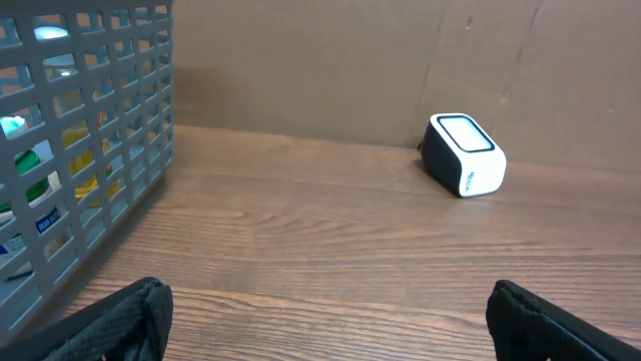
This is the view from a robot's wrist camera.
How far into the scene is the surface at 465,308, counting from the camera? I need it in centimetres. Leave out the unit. 30.7
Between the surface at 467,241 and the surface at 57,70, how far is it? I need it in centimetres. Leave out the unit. 42.3
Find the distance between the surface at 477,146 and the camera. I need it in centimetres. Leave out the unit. 48.4
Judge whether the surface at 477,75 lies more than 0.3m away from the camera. yes
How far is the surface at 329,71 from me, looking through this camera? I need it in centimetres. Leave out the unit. 57.4
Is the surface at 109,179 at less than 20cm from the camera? no
